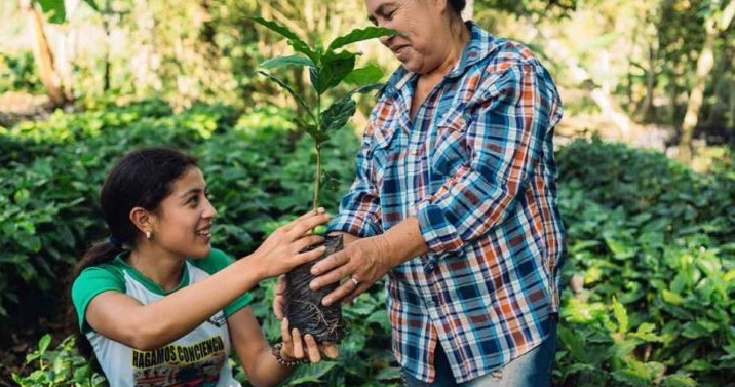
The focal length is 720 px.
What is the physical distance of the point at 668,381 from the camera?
2.52 metres

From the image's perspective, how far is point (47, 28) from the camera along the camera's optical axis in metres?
14.7

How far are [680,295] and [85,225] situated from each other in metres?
3.18

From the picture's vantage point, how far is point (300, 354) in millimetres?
1681

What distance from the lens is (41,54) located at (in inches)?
490

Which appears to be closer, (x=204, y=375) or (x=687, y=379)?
(x=204, y=375)

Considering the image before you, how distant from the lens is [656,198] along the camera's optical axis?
5.62m

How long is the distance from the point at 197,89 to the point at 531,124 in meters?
11.7

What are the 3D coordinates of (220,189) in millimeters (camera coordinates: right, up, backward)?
(-932, 26, -4561)

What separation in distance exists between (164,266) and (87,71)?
535 inches

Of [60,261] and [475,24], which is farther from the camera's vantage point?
[60,261]

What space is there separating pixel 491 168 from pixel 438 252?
0.70 feet

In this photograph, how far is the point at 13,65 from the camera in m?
15.8

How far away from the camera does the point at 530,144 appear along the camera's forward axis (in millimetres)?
1586

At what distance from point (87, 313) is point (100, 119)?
6886mm

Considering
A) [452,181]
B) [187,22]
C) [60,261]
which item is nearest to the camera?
[452,181]

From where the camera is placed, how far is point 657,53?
17.1 metres

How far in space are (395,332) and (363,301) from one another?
1313 millimetres

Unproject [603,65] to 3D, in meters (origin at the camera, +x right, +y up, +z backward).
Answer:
(6.22, 3.39, -19.09)

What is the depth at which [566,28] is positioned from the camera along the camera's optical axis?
23.3 metres

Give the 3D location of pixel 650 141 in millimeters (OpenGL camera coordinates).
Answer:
(6396, 1184, -16361)

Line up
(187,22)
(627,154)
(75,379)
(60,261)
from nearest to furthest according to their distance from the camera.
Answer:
1. (75,379)
2. (60,261)
3. (627,154)
4. (187,22)

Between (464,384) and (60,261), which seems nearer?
(464,384)
